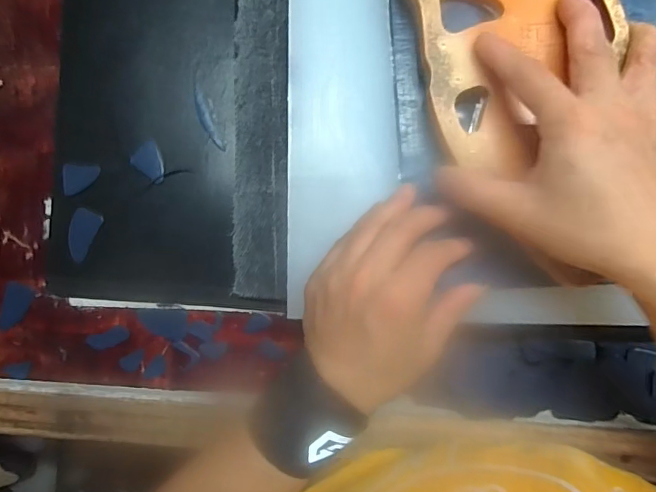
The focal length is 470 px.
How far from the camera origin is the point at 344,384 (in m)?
0.252

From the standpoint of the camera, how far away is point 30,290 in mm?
349

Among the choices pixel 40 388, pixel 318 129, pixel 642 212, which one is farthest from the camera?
pixel 40 388

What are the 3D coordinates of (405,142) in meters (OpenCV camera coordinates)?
(0.047, -0.064, 0.301)

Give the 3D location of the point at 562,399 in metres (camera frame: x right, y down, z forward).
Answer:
(0.163, 0.109, 0.345)

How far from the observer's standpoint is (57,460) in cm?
102.0

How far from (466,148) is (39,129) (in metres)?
0.319

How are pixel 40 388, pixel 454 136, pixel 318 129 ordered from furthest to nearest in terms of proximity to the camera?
pixel 40 388 → pixel 318 129 → pixel 454 136

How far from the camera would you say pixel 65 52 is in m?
0.352

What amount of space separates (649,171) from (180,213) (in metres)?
0.281

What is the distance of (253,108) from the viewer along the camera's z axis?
0.343 meters

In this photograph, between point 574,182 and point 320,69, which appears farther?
point 320,69

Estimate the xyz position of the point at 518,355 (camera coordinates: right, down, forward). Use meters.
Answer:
(0.134, 0.079, 0.346)

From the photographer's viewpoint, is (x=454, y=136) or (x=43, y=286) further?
(x=43, y=286)

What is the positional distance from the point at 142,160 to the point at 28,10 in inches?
6.10

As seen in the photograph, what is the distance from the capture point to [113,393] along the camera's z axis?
33.2 centimetres

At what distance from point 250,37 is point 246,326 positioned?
0.700ft

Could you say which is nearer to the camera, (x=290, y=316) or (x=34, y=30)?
(x=290, y=316)

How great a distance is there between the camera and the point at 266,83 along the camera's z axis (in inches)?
13.36

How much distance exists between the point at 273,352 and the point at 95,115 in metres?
0.224

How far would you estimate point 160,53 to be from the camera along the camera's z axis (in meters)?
0.349

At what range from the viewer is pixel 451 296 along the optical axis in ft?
0.914
